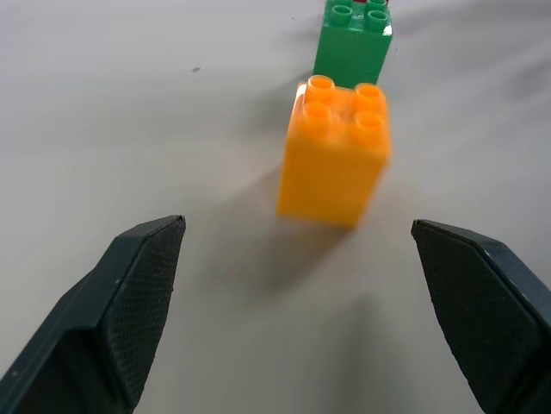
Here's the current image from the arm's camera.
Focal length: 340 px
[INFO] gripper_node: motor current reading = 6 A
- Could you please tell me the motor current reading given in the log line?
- The motor current reading is 6 A.
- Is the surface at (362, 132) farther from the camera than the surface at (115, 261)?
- Yep.
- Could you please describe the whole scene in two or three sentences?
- An orange toy brick with round studs on top stands on a pale grey surface, with a green brick behind it and a bit of something red just visible at the top edge. Two dark gripper fingers reach in from the lower left and lower right. Soft shadows fall across the surface.
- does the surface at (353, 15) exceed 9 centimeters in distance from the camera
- Yep.
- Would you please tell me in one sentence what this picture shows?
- The picture shows toy building bricks on a pale surface, seen between two dark gripper fingers.
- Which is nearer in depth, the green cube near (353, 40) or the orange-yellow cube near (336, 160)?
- The orange-yellow cube.
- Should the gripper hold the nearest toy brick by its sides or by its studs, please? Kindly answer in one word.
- Sides
